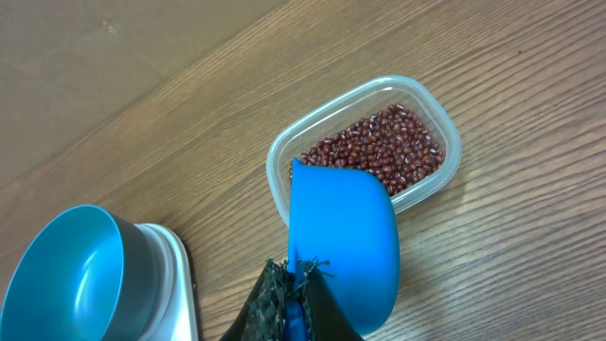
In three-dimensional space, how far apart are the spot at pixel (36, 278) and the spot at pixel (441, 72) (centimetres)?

about 50.2 centimetres

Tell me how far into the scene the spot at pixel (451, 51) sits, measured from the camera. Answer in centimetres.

about 34.0 centimetres

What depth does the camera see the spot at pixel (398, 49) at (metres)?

about 0.368 metres

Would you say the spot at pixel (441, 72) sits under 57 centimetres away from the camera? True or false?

true

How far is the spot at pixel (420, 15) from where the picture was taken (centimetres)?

about 37.4 centimetres

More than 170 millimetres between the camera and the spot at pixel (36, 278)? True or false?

true

